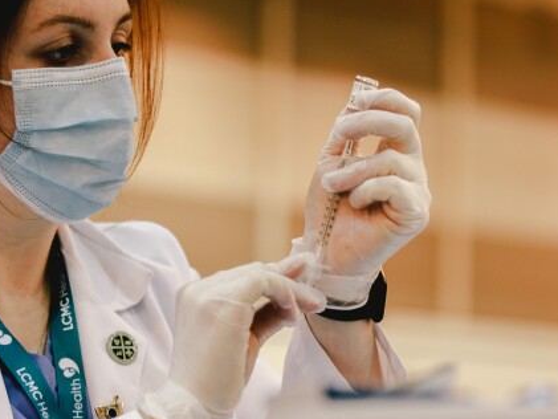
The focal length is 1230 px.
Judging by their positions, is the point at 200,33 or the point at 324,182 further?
the point at 200,33

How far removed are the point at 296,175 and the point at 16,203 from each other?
3.73 meters

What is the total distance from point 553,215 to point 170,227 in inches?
77.9

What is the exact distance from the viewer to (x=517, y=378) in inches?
216

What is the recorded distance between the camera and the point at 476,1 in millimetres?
5872

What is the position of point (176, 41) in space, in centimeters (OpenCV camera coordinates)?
(-42, -69, 510)

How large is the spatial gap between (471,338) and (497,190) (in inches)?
29.7

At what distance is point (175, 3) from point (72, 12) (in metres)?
3.54

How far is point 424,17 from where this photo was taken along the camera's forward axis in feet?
18.7

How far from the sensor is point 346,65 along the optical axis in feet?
18.1

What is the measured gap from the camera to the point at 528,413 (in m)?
0.59

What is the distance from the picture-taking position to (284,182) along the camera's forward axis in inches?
208

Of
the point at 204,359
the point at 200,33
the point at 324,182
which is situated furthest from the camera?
the point at 200,33

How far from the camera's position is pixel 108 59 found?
168 centimetres

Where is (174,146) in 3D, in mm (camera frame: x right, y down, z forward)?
(-432, -259, 5090)

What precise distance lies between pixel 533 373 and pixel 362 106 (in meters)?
4.31

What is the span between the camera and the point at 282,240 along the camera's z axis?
5258 mm

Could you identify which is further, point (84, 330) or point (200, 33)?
point (200, 33)

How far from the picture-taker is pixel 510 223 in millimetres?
5766

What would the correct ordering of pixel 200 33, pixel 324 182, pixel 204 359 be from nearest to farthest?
pixel 204 359
pixel 324 182
pixel 200 33

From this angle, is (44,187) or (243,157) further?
(243,157)

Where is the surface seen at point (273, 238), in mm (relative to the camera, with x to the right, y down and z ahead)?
(-22, 122, 5255)

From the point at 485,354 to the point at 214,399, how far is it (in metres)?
4.35
